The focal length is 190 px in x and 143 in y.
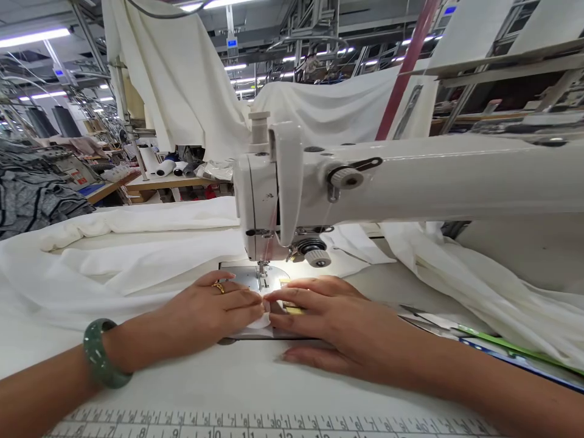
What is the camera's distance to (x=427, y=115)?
2.459ft

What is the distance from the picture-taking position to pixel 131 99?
0.565 m

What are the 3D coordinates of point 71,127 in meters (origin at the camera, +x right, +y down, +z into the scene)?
(-1.036, -0.604, 0.616)

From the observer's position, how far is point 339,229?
407 millimetres

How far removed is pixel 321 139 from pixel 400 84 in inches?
9.59

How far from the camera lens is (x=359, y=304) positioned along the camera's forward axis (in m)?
0.212

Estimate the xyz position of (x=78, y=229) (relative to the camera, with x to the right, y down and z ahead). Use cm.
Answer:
(-44.6, 3.2, 28.4)

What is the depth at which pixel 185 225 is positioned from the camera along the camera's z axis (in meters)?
0.359

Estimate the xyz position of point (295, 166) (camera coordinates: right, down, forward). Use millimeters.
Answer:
(1, -34, 99)

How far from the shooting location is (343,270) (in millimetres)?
309

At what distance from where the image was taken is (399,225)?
13.90 inches

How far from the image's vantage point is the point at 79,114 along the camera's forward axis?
292.0 centimetres

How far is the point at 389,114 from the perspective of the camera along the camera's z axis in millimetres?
611

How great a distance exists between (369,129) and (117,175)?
42.62 inches

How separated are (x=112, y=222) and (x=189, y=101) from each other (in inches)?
24.45
